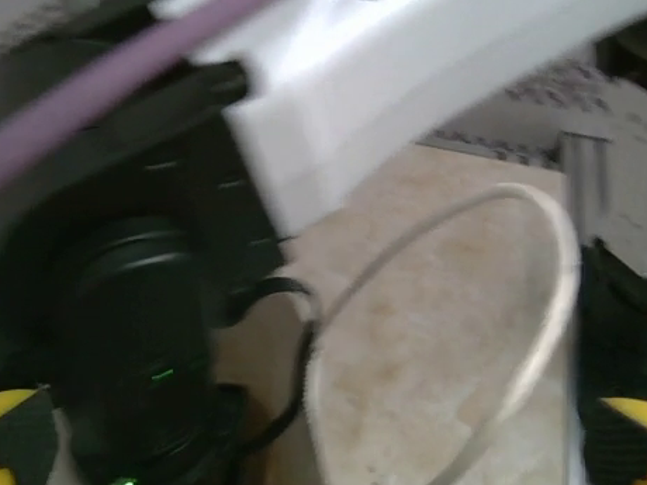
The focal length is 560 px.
The depth of the point at 80,82 is 10 centimetres.
The estimated depth of the point at 564,156 from the camera is 71 centimetres.
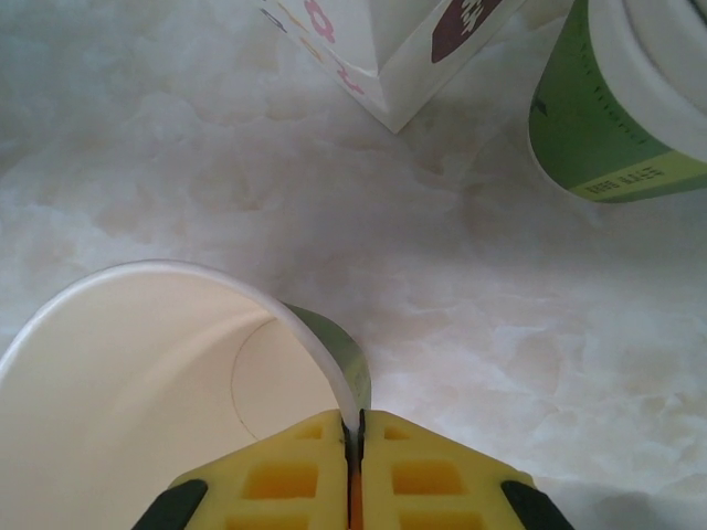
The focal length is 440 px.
The depth of the point at 414,124 is 20 centimetres.
The estimated depth of the point at 218,485 from the camera is 6 centimetres.
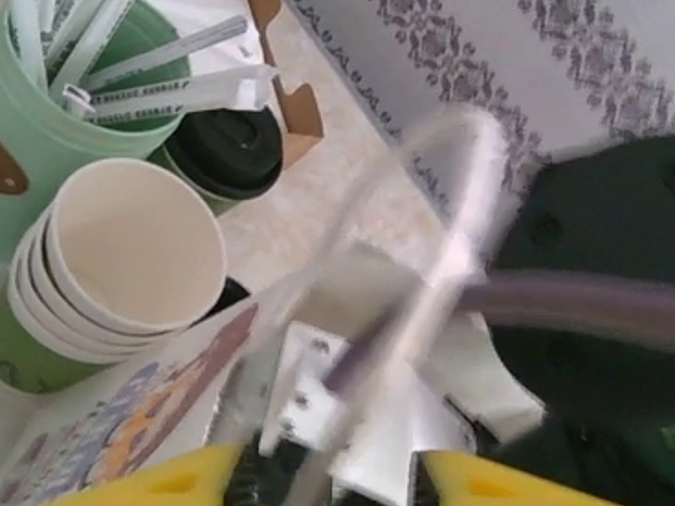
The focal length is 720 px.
The depth of the point at 211,22 is 65 centimetres.
The estimated depth of the point at 591,217 from the camera is 14 centimetres.
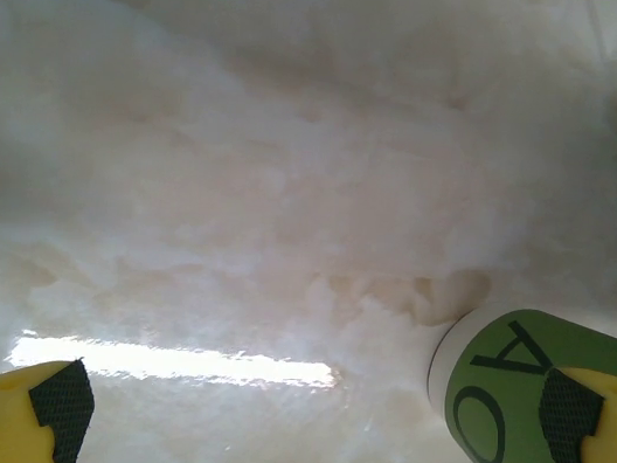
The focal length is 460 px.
The depth of the point at 543,59 is 17 centimetres.
The estimated depth of the point at 583,264 from the camera is 21 centimetres.
